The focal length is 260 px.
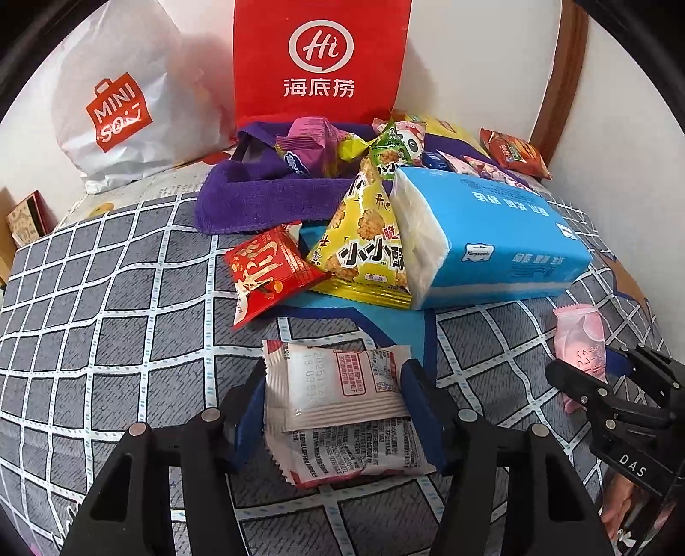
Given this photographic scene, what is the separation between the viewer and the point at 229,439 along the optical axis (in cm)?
6.6

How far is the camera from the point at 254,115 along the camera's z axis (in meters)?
0.284

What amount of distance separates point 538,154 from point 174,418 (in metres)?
0.757

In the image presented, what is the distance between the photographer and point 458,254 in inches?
4.58

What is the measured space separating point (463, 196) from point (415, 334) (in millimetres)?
86

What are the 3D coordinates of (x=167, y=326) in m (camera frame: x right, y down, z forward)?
(-0.099, 0.017, 0.130)

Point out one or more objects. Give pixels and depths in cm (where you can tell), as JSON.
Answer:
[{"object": "blue tissue pack", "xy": [492, 239], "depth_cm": 11.7}, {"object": "checked bed cover", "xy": [107, 342]}, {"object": "yellow triangular packet", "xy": [367, 252], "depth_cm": 14.0}, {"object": "purple towel", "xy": [256, 197], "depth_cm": 16.5}, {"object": "red packet", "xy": [268, 273], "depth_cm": 13.0}, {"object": "snack packet", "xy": [342, 410], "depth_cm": 9.7}]

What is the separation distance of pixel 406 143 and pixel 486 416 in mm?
277

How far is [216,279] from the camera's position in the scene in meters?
0.153

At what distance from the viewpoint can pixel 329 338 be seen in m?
0.137

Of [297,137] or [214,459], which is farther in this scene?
[297,137]

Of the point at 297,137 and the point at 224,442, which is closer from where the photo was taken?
the point at 224,442

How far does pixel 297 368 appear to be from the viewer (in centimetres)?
10.6

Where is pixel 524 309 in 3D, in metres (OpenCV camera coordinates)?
(0.141, 0.009, 0.163)

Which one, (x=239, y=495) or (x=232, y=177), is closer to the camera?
(x=239, y=495)

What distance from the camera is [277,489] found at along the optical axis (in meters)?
0.083

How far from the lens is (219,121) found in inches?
11.21

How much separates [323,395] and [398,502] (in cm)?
5.8
